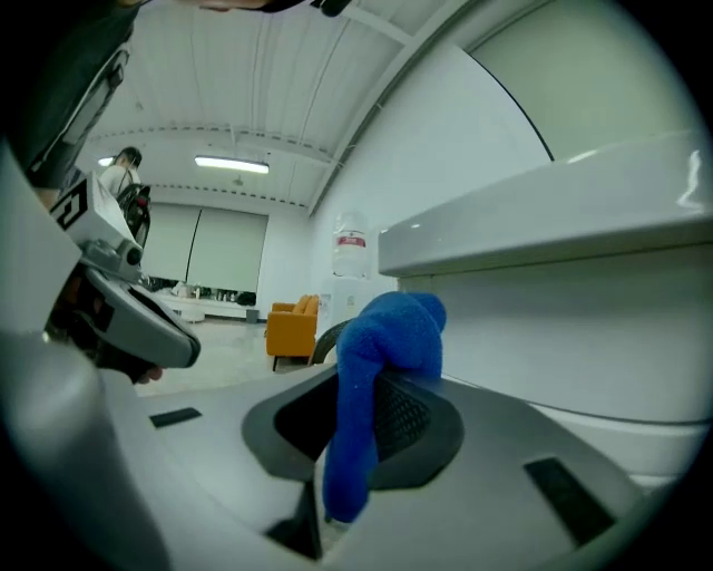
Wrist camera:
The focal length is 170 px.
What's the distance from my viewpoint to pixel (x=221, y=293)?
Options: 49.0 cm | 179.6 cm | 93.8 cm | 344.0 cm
344.0 cm
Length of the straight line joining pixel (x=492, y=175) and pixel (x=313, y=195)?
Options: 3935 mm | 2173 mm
3935 mm
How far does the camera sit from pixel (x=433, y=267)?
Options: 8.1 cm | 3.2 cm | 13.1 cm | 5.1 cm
13.1 cm
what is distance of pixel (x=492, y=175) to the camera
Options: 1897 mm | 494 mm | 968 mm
494 mm
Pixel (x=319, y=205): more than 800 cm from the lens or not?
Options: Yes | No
No
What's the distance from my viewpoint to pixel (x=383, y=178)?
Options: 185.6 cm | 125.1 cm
125.1 cm
